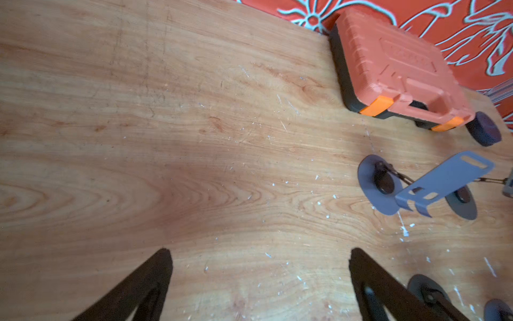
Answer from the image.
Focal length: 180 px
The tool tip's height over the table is 9 centimetres.
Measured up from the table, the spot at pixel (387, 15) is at 6 centimetres.
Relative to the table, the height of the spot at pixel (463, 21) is 10 centimetres.
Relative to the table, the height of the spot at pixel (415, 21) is 7 centimetres.
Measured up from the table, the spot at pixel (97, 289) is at 0 centimetres.
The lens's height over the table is 20 centimetres.
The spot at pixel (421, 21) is 7 centimetres above the table.
